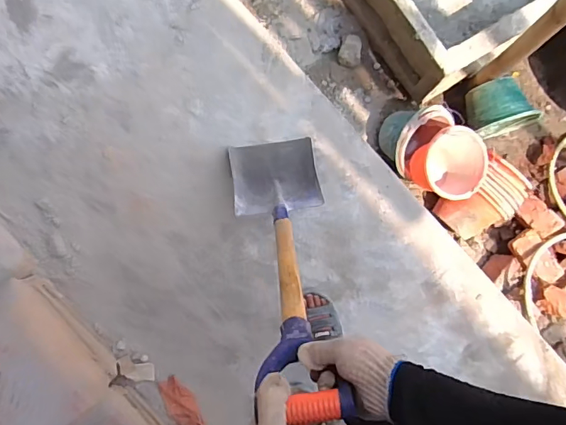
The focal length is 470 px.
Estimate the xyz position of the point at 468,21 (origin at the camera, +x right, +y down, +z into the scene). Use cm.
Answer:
(69.1, -70.8, 174.4)

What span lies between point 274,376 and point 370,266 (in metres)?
0.944

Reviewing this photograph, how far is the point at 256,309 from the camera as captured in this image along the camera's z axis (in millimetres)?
1373

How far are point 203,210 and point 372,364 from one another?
96.9 centimetres

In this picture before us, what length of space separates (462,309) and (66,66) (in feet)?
4.581

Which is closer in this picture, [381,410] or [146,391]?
[381,410]

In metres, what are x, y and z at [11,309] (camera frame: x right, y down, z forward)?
(-0.642, 0.231, 1.139)

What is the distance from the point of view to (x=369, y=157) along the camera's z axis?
4.797 ft

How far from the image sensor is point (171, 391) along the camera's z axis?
135.0cm

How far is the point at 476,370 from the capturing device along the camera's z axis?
1.377m

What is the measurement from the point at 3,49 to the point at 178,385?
43.91 inches

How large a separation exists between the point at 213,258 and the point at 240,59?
0.599 meters

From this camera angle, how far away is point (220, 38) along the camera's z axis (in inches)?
56.12

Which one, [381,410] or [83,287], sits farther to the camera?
[83,287]

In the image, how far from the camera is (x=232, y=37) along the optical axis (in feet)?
4.669

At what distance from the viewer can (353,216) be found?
1.421 meters

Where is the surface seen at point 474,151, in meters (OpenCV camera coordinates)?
(0.657, -0.209, 1.605)

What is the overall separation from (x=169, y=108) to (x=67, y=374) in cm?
77.3

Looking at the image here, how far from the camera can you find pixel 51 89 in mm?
1434

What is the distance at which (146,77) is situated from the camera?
4.723 feet
